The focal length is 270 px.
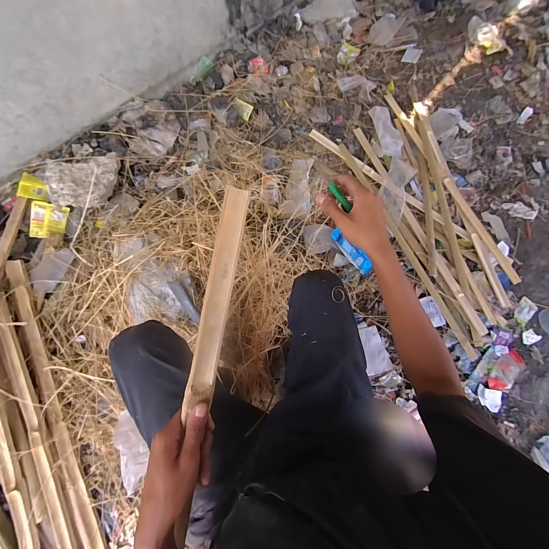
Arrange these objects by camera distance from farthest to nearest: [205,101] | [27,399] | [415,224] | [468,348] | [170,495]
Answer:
[205,101]
[415,224]
[468,348]
[27,399]
[170,495]

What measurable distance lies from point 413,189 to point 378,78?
593 millimetres

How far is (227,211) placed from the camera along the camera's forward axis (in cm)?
38.6

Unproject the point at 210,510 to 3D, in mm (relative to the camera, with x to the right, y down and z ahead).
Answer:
(-110, 407, 459)

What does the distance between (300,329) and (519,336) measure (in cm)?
86.6

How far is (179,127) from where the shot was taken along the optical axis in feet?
3.51

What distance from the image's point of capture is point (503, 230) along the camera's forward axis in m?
1.00

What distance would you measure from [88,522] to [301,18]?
2.02m

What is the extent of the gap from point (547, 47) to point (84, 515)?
8.042 ft

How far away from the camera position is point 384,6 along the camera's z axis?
1299mm

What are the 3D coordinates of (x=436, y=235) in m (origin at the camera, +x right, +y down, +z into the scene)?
(0.600, -0.146, 0.988)

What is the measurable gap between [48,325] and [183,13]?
3.711 ft

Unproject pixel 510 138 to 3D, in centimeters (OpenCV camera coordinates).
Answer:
(98.4, -56.8, 110.8)

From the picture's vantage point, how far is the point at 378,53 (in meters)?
1.24

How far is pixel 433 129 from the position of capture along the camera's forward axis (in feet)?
3.60

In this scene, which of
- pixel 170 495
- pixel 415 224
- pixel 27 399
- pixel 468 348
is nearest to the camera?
pixel 170 495

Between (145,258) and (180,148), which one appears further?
(180,148)

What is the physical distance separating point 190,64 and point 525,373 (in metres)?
1.68

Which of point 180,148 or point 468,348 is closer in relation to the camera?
point 468,348

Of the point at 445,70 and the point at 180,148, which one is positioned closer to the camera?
the point at 180,148

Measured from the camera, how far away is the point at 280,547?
10.52 inches

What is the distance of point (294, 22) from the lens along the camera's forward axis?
1.24 m

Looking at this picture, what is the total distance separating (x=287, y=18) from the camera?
4.058ft
